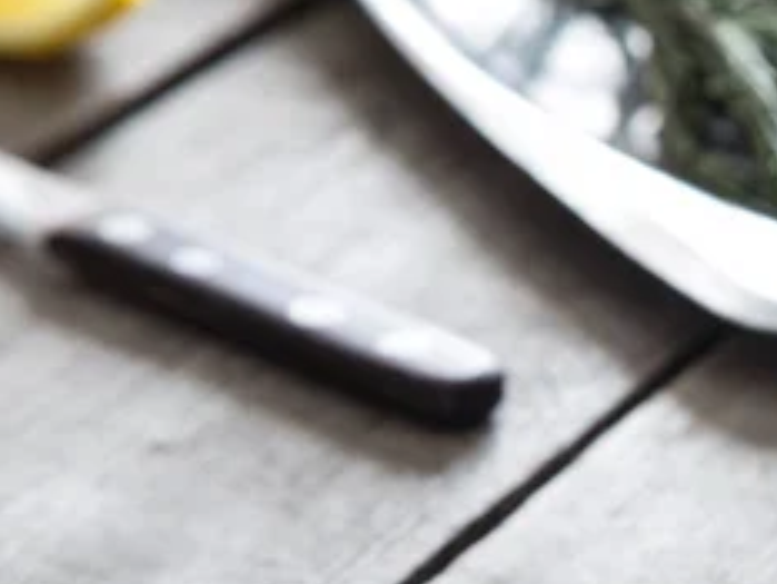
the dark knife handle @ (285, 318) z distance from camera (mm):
753
